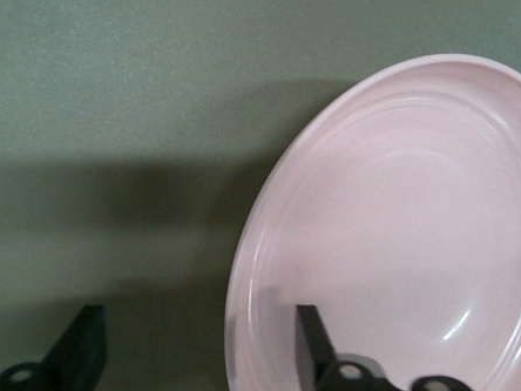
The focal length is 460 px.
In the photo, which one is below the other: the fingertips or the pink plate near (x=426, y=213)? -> the fingertips
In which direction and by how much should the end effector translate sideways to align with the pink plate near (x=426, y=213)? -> 10.5 cm right
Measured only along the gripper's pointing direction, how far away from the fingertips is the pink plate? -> 5.6 cm
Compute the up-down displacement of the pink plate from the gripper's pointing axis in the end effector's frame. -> 2.9 cm up
